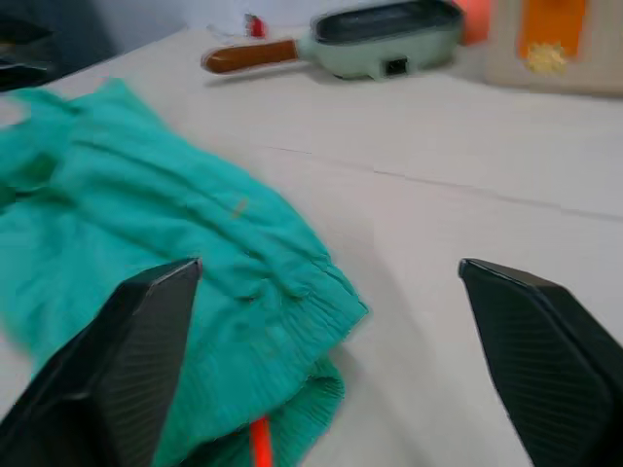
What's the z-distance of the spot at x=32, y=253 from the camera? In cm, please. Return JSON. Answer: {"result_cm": 23.5}
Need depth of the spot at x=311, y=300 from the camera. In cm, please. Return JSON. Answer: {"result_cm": 16.5}
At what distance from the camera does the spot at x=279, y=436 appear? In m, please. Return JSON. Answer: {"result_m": 0.150}
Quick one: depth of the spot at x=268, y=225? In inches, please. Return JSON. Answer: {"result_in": 7.9}
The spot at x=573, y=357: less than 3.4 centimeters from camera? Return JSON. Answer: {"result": false}
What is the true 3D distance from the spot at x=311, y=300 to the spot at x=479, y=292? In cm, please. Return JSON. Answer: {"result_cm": 8.4}
